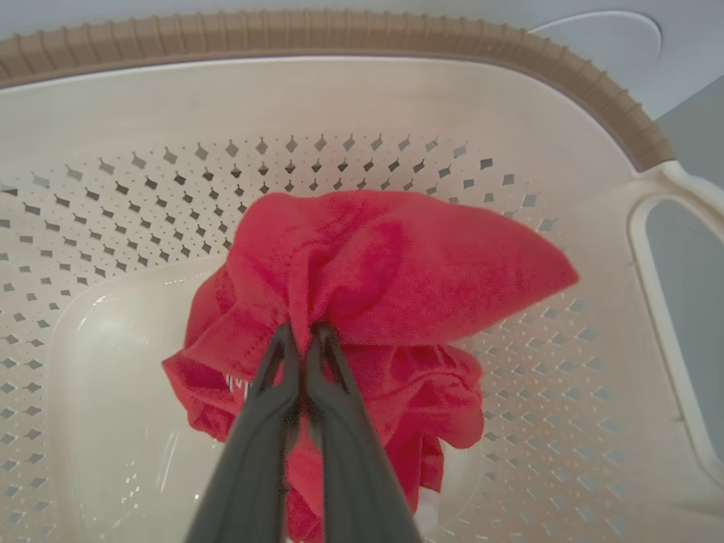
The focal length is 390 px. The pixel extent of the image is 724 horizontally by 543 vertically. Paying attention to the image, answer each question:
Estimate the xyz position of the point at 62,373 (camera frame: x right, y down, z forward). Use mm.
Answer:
(-167, 58, 198)

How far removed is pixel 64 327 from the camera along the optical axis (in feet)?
0.66

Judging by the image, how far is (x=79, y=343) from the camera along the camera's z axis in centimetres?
20.4

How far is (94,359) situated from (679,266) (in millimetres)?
421

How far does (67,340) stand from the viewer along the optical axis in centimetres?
20.2

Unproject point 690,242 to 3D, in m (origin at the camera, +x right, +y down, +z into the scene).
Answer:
(0.261, -0.024, 0.332)

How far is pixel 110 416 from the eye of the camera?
20.1 cm

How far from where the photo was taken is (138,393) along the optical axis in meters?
0.21

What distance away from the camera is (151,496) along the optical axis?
198mm

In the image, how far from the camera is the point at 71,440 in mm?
194

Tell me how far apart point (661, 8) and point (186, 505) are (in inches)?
12.36

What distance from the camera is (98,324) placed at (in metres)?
0.21

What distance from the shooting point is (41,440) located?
0.19 m

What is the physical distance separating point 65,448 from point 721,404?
1.455 ft

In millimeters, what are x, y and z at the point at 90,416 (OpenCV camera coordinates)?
(-151, 81, 199)

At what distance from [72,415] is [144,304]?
71mm
